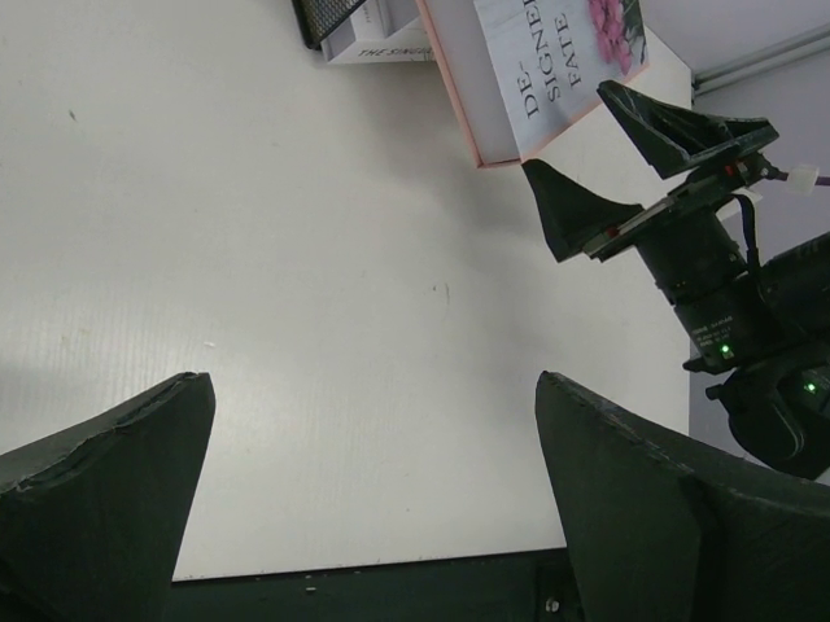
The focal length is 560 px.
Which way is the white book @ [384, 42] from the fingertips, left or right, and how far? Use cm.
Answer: Around 1.1 centimetres to the right.
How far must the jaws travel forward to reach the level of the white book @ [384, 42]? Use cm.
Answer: Around 34.0 centimetres to go.
